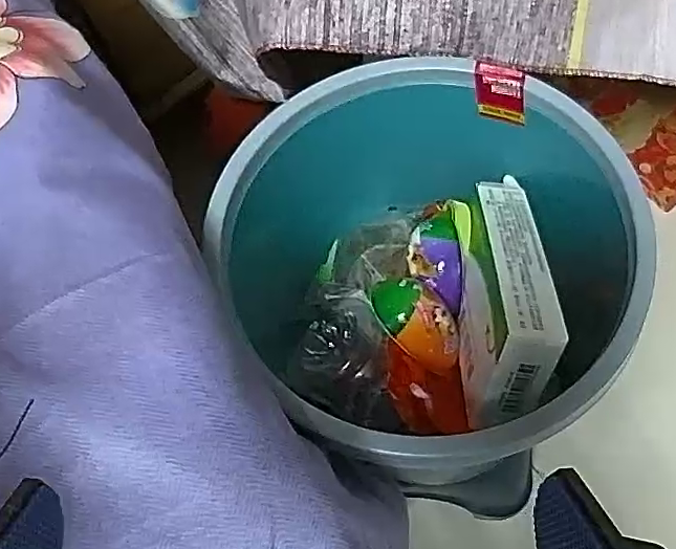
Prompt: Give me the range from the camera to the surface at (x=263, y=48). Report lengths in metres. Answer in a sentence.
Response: The camera sees the surface at (x=263, y=48) at a depth of 0.402 m.

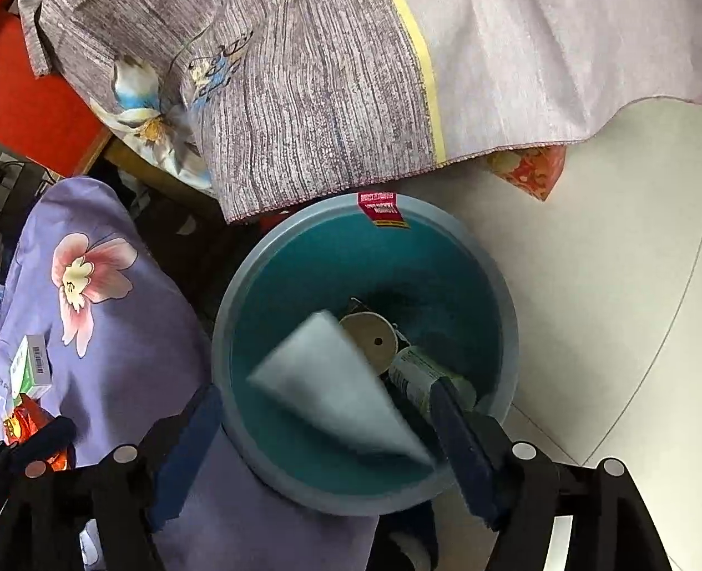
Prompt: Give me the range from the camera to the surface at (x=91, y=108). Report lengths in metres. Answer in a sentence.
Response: The camera sees the surface at (x=91, y=108) at a depth of 0.354 m.

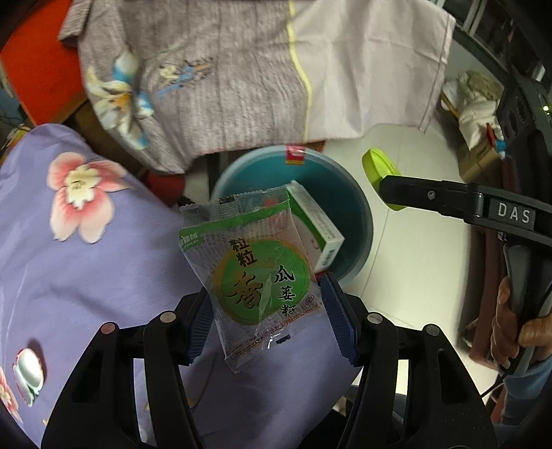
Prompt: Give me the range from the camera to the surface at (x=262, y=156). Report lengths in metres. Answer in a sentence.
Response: The camera sees the surface at (x=262, y=156) at a depth of 0.319 m.

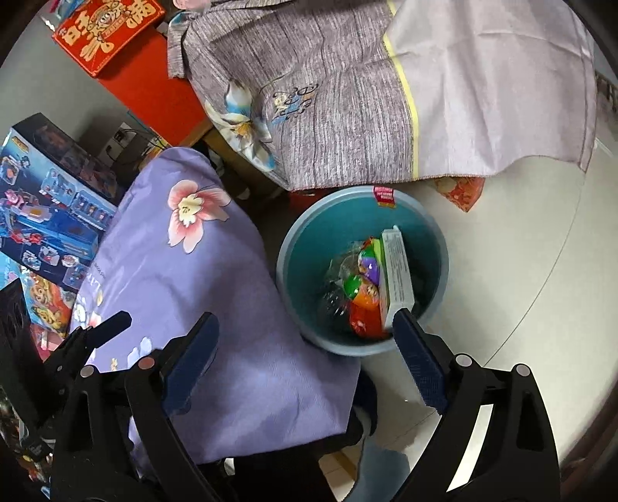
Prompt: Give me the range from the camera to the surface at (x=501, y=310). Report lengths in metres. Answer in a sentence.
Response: The camera sees the surface at (x=501, y=310) at a depth of 0.496 m.

